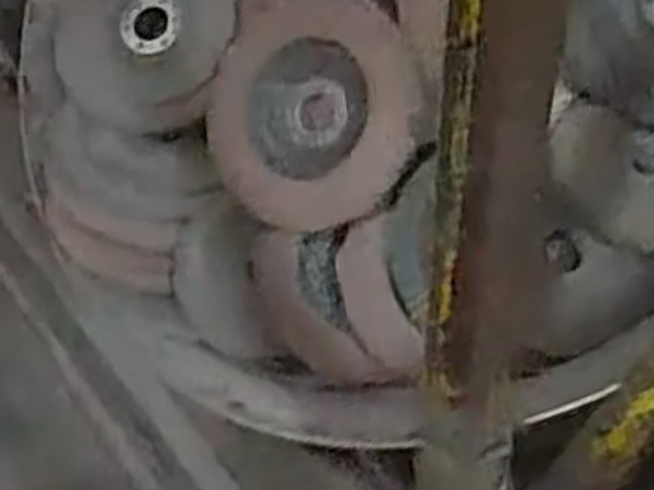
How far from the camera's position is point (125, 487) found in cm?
73.2

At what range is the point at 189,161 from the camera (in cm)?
52.1

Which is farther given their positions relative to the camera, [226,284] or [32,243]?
[32,243]

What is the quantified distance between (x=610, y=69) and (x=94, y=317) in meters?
0.44

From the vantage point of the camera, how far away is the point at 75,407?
2.515ft

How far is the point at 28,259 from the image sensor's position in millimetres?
827

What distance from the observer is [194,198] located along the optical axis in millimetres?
515

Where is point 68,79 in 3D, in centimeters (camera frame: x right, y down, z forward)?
(-12.1, -7.7, 55.4)

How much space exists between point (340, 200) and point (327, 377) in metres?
0.08

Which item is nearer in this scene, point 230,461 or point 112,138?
point 112,138

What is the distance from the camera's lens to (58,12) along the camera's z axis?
577mm

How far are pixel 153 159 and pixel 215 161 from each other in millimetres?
29

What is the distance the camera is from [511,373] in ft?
1.44

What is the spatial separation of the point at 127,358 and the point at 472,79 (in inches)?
23.99

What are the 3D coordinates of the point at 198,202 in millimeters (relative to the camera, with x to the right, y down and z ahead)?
(-55, -18, 512)

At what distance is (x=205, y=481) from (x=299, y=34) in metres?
0.34

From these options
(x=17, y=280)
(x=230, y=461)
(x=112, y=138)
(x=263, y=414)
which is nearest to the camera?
(x=263, y=414)

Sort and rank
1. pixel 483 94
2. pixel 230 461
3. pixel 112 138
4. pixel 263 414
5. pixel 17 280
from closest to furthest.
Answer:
pixel 483 94 → pixel 263 414 → pixel 112 138 → pixel 230 461 → pixel 17 280

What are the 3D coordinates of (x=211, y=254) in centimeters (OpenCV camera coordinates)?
(-4.9, 0.4, 50.2)

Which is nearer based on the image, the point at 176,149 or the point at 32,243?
the point at 176,149

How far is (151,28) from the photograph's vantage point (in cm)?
53.7

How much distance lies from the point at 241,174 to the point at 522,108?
11.72 inches

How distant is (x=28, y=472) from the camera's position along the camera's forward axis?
741 millimetres
